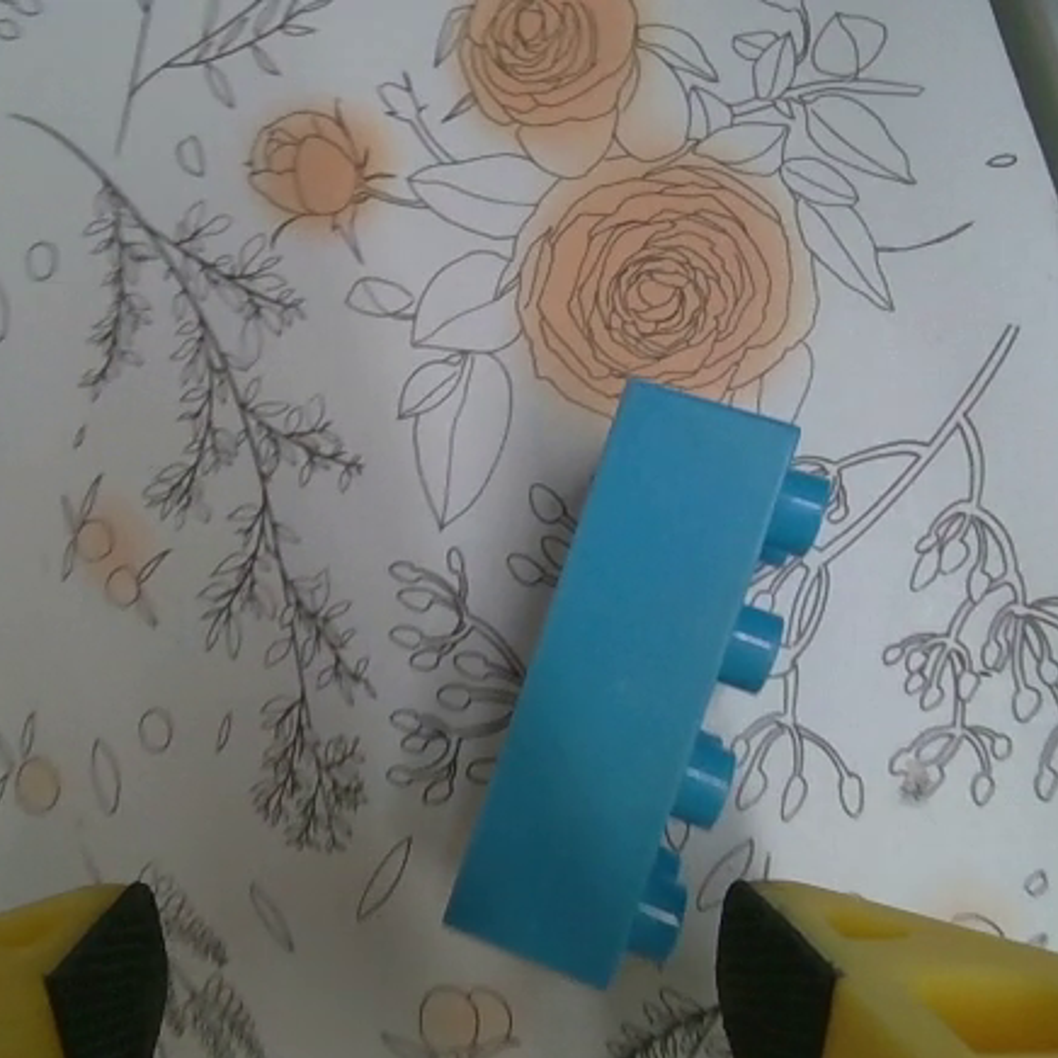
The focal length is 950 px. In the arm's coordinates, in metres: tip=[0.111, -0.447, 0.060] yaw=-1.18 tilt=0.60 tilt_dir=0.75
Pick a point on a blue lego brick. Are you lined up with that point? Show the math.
Blue lego brick: pixel (644, 692)
Where the gripper would land if it went straight down: (457, 909)
Error right in the image ≈ 0.020 m
Error up in the image ≈ 0.023 m
Image right, in the arm's axes = (cos(yaw), sin(yaw)) = (cos(-1.18), sin(-1.18)) = (0.381, -0.925)
Image up, in the arm's axes = (-sin(yaw), cos(yaw)) = (0.925, 0.381)
Move = error right × image right + error up × image up = 0.020 × (0.381, -0.925) + 0.023 × (0.925, 0.381) = (0.029, -0.010) m
New position = tip + move = (0.111, -0.447) + (0.029, -0.010) = (0.140, -0.457) m
Length of the move = √(0.029² + (-0.010)²) = 0.031 m
Lined up (within 0.02 m)? 0.031 ≥ 0.02, so no
